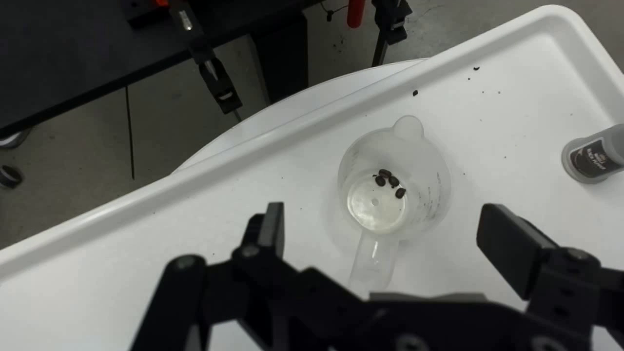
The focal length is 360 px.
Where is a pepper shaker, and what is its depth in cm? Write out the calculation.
Pixel: (592, 158)
Opposite edges: (589, 135), (605, 179)
Apparent size = sqrt((605 - 589)^2 + (179 - 135)^2) = 47 px
Real size: about 4.3 cm
Depth = focal length * real size / apparent size = 360 * 4.3 / 47 = 32.9 cm
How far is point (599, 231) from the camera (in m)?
0.338
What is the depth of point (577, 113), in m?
0.361
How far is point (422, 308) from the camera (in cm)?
9.5
